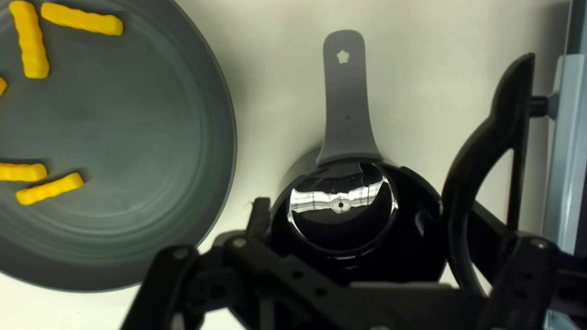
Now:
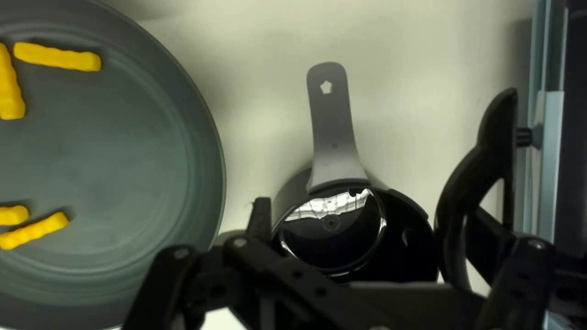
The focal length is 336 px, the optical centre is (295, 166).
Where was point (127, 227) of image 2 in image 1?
[139, 193]
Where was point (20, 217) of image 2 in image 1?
[39, 175]
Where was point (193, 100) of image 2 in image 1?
[209, 67]
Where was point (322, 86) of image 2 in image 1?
[338, 55]
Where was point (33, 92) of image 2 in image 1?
[57, 53]
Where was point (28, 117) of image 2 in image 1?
[51, 77]
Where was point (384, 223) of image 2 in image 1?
[396, 206]
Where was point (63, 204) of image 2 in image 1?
[78, 165]
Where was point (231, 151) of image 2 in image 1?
[244, 125]
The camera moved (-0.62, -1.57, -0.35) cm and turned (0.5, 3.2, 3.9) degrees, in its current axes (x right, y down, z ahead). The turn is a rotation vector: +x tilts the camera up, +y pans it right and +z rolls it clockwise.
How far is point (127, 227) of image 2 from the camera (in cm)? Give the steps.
In image 1: (139, 193)
Lens distortion: small
With the camera's turn undone = (139, 193) rotated by (-0.5, -3.2, -3.9) degrees = (118, 208)
Parallax in y = 208 − 227 = -19 px
Pixels from centre = 208 − 166 = 42 px
Depth = (focal length × move down − pixels from centre × move ahead) ÷ parallax = (336 × (-1.57) − 42 × (-0.35)) ÷ (-19) = (-527.52 − (-14.7)) ÷ (-19) = -512.82 ÷ (-19) = 27.0 cm
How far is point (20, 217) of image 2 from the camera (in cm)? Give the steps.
In image 1: (39, 175)
Lens distortion: small
With the camera's turn undone = (39, 175) rotated by (-0.5, -3.2, -3.9) degrees = (9, 197)
Parallax in y = 197 − 217 = -20 px
Pixels from centre = 197 − 166 = 31 px
Depth = (focal length × move down − pixels from centre × move ahead) ÷ parallax = (336 × (-1.57) − 31 × (-0.35)) ÷ (-20) = (-527.52 − (-10.85)) ÷ (-20) = -516.67 ÷ (-20) = 25.8 cm
